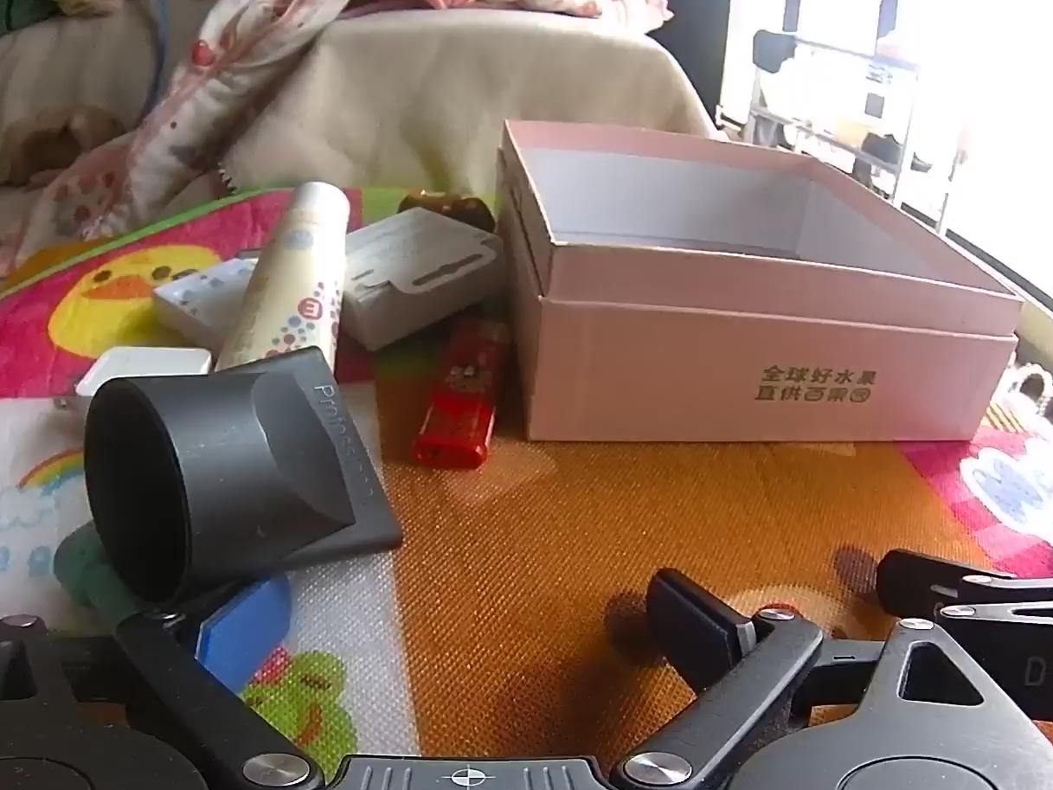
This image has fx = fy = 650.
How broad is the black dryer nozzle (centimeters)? 4.2
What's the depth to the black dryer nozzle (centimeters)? 11.6
